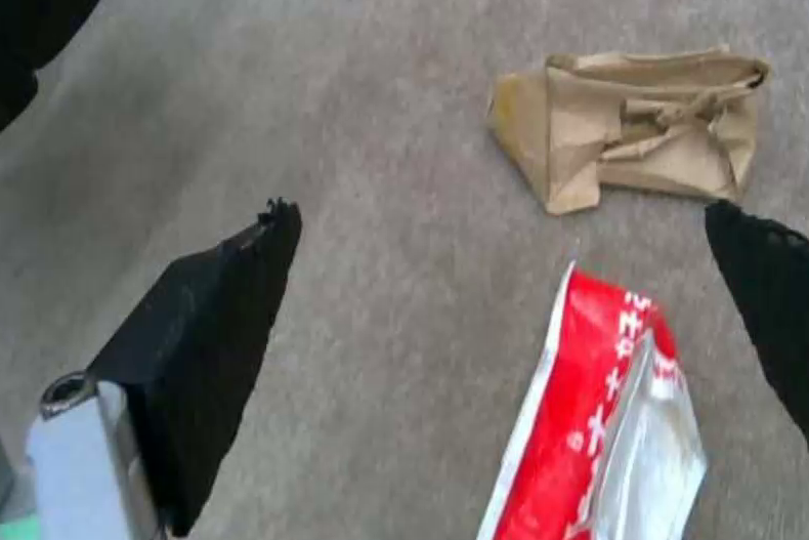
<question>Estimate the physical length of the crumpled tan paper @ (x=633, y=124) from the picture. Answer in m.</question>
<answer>It comes to about 0.168 meters.</answer>
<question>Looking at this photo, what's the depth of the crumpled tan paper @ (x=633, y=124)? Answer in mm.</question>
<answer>About 334 millimeters from the camera.</answer>
